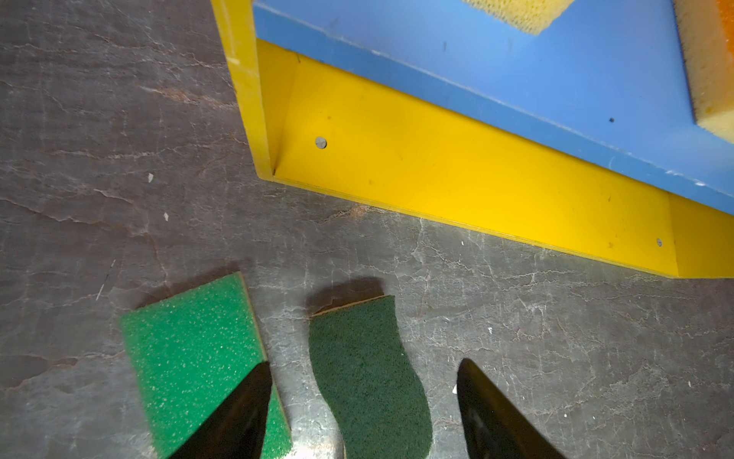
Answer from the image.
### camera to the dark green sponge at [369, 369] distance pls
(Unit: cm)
Close to 18.4 cm.

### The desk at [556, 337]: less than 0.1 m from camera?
no

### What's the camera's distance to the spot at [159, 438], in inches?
5.8 in or so.

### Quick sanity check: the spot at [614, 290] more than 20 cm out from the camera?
yes

